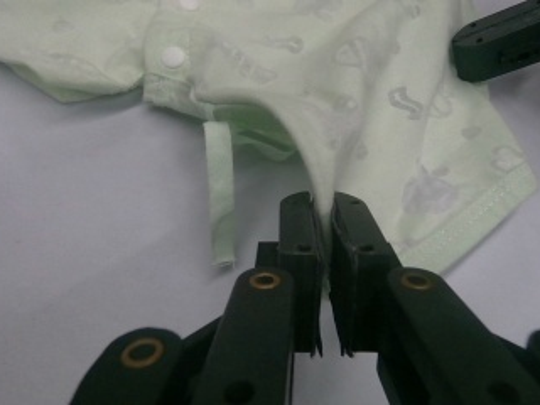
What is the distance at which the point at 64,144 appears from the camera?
131mm

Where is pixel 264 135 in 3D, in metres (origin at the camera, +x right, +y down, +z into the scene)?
(-0.002, -0.022, 0.122)

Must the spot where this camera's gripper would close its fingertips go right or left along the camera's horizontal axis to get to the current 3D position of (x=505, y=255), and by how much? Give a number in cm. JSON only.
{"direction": "right", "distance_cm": 7.7}

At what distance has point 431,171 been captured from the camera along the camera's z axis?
0.141 m

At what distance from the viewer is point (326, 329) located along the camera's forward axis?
101mm

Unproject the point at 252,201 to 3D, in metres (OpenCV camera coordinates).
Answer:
(-0.006, 0.000, 0.122)

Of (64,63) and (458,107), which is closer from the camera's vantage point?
(64,63)

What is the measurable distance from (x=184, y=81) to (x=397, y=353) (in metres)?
0.108

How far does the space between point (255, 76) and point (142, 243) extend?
0.074 metres

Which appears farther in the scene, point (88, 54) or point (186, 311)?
point (88, 54)

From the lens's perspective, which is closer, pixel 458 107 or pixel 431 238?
pixel 431 238

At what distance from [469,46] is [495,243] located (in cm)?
9.3

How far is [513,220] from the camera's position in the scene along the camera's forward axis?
14.4cm

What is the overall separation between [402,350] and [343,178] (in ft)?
0.225

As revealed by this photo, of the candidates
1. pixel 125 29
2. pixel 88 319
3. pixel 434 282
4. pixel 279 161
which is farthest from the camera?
pixel 125 29

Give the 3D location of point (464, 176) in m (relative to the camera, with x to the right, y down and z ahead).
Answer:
(0.077, -0.010, 0.142)

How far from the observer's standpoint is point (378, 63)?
157mm

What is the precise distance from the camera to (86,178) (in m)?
0.126

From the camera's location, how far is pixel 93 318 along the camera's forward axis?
0.107 meters

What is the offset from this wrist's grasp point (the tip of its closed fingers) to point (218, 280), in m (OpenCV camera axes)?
(-0.030, 0.017, 0.003)

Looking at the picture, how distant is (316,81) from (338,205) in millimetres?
72

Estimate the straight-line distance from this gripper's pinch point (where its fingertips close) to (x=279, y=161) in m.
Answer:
0.030

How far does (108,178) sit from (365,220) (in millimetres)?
90

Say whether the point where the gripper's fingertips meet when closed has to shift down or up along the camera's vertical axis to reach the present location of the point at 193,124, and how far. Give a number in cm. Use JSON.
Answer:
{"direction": "up", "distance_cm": 3.7}

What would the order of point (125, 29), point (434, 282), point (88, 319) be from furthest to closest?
point (125, 29)
point (88, 319)
point (434, 282)

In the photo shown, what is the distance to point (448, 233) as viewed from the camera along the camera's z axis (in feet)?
0.401

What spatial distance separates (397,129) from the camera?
144 millimetres
